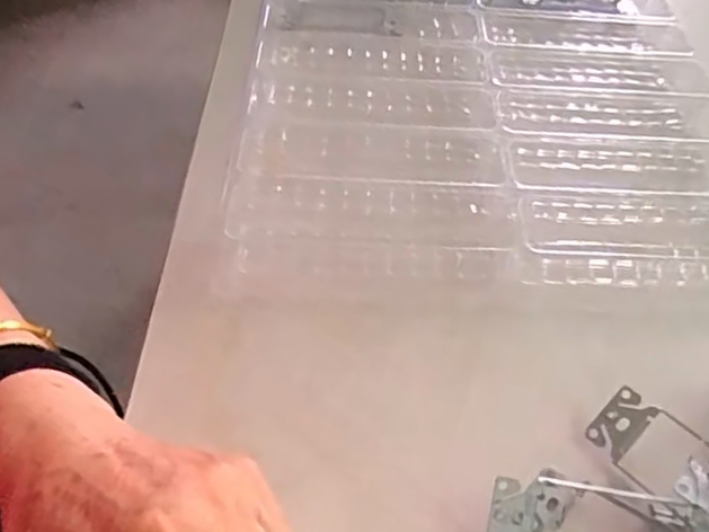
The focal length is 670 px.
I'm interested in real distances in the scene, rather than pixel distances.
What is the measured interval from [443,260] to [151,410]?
0.179 m

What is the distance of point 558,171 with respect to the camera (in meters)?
0.450

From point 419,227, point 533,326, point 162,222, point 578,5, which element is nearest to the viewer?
point 533,326

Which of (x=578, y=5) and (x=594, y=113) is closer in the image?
(x=594, y=113)

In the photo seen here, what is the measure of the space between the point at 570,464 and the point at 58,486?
8.88 inches

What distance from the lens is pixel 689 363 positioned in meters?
0.355

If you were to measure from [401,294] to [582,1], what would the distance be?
34.7 centimetres

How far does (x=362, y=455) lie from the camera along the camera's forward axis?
0.322m

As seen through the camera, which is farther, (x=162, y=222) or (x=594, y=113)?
(x=162, y=222)

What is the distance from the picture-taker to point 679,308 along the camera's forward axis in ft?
1.252

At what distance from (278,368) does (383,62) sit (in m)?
0.282

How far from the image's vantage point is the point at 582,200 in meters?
0.423

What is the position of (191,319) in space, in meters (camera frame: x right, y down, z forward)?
(-0.088, 0.029, 0.368)

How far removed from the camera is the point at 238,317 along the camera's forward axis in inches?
14.61

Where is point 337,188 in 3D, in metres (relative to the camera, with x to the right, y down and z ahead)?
(-0.010, -0.049, 0.427)

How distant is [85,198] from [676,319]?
1495 millimetres

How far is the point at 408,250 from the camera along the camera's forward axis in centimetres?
39.8

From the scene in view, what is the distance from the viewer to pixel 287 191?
1.402 feet

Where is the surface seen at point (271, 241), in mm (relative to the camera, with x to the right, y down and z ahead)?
(-50, -15, 407)

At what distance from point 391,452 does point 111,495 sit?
0.134 meters

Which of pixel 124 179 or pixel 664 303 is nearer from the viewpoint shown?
pixel 664 303

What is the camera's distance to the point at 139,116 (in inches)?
67.47

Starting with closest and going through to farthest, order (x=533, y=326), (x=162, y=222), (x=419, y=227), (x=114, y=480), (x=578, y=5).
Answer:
(x=114, y=480)
(x=533, y=326)
(x=419, y=227)
(x=578, y=5)
(x=162, y=222)
